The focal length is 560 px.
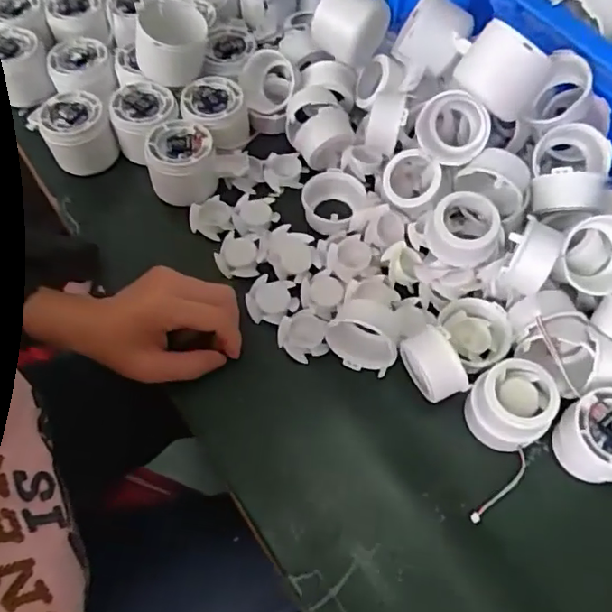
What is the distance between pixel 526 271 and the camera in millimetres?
381

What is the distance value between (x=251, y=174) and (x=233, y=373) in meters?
0.184

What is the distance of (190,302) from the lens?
1.282 ft

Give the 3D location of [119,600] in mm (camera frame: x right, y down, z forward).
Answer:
(-173, 274, 519)

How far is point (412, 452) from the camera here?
1.299 ft

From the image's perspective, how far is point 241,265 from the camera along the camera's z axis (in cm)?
44.7

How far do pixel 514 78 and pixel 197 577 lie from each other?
509 mm

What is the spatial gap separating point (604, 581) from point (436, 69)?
403 millimetres

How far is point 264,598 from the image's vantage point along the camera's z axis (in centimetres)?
53.9

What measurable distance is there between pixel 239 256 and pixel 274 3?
27.7cm

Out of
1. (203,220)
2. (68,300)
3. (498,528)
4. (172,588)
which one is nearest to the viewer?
(498,528)

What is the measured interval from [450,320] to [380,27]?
0.829 feet

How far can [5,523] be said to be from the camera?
0.919 ft

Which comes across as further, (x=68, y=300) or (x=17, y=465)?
(x=68, y=300)

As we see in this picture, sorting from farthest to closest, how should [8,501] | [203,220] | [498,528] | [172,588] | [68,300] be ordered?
[172,588] > [203,220] > [68,300] > [498,528] > [8,501]

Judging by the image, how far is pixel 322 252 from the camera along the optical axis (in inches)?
18.24

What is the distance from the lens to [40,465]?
319 millimetres

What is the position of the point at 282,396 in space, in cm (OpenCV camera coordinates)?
(-1.7, 6.8, 41.7)

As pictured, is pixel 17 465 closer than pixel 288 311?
Yes

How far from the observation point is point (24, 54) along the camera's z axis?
494 mm

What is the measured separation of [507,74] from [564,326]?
17.9 cm

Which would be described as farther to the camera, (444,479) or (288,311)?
(288,311)

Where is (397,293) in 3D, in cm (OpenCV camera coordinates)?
(7.1, -0.9, 43.5)
